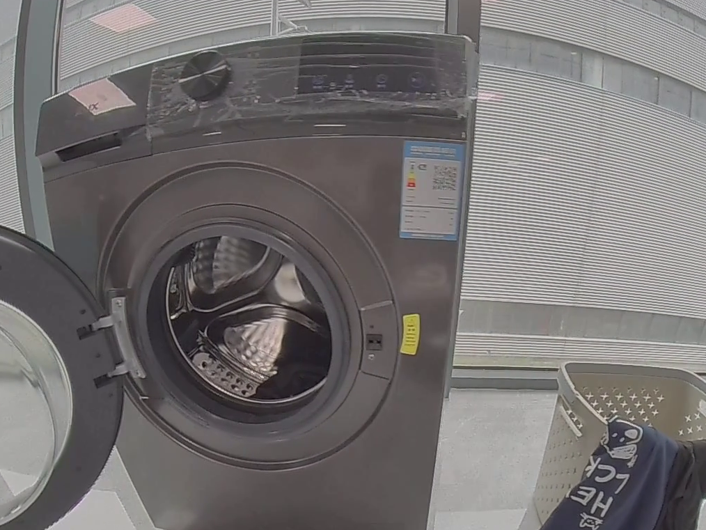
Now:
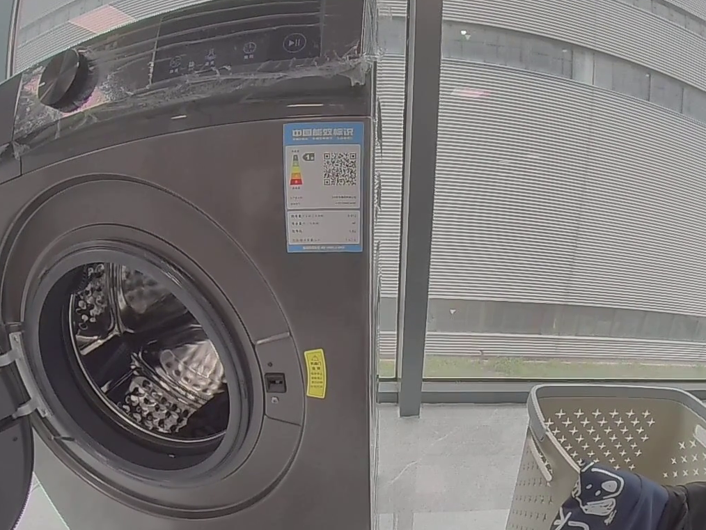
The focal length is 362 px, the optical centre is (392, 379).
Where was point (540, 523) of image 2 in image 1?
[571, 476]
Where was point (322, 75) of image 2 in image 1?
[437, 107]
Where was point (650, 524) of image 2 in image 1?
[664, 469]
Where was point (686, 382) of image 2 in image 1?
[692, 372]
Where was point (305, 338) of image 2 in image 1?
[405, 305]
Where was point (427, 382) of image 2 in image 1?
[456, 368]
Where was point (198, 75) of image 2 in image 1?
[339, 94]
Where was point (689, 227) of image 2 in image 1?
[695, 230]
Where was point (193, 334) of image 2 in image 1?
[263, 312]
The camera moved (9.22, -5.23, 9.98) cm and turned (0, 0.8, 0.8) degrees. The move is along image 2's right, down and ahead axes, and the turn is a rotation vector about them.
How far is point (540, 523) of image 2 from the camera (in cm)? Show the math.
In image 1: (571, 476)
Lens distortion: too large to triangulate
Depth by eye ≈ 53.6 cm
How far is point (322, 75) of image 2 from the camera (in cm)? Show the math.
In image 1: (437, 107)
Lens distortion: too large to triangulate
Depth by eye ≈ 22.8 cm
